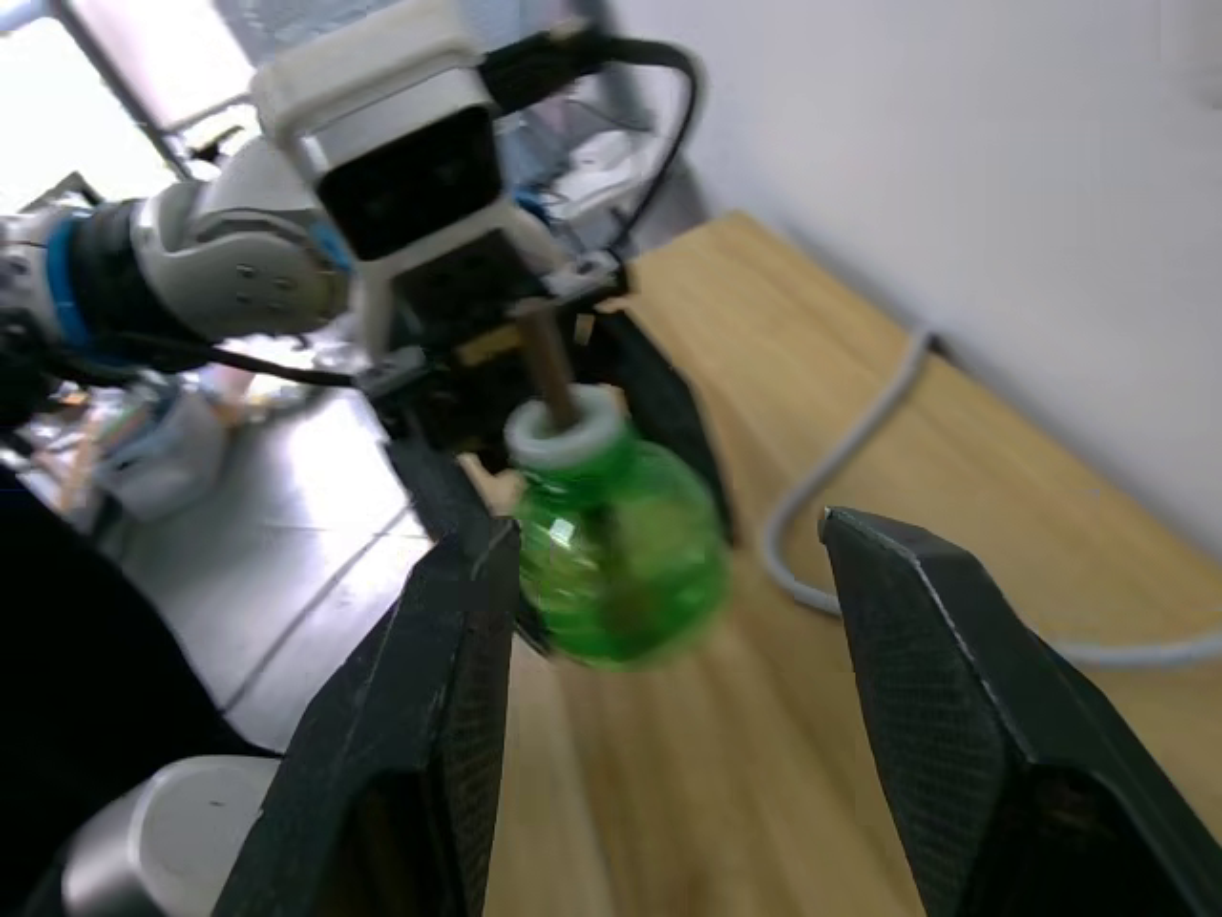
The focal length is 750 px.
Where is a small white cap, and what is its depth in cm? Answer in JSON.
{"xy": [537, 447], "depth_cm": 13.3}
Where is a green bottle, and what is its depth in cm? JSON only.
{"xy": [625, 572], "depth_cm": 13.9}
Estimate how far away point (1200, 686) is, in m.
0.236
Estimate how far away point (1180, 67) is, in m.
0.208
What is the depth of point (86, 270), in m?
0.257
